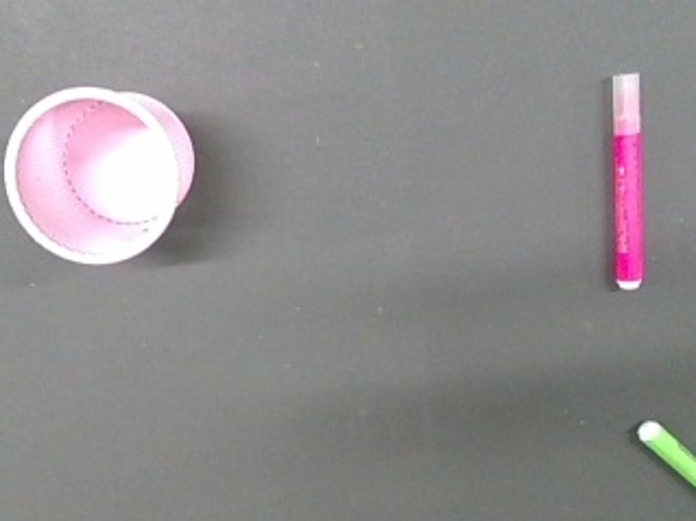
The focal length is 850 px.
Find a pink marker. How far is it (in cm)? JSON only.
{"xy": [625, 86], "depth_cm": 50.7}
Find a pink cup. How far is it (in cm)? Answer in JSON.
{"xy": [97, 166], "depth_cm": 52.2}
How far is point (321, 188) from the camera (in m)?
0.532
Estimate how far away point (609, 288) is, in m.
0.547
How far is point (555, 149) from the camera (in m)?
0.523
